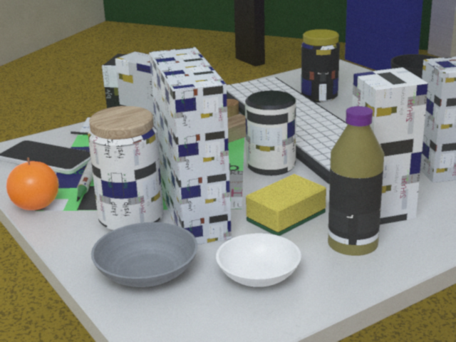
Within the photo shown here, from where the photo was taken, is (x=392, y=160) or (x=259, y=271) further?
(x=392, y=160)

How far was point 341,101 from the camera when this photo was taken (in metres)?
1.357

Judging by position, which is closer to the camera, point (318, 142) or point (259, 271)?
point (259, 271)

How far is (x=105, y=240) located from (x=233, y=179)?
0.262m

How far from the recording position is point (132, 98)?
105.3 cm

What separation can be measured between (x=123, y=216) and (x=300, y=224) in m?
0.227

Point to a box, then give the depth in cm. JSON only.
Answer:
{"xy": [192, 142], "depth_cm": 85.5}

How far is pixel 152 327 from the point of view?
0.770 m

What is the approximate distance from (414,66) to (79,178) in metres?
0.601

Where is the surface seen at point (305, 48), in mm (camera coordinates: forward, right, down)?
(1321, 139, -221)

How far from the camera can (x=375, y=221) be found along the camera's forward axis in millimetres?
871

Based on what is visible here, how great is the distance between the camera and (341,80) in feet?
4.795

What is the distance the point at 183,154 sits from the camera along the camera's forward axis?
85.8 cm

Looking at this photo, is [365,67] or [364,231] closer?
[364,231]

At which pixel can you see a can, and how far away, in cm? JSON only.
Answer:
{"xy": [271, 132], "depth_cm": 105.1}

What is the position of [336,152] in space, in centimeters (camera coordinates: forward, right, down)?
(84.6, 12.5, -2.1)

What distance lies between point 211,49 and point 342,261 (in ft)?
11.867

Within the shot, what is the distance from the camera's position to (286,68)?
4.019 metres

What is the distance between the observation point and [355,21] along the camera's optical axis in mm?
3959
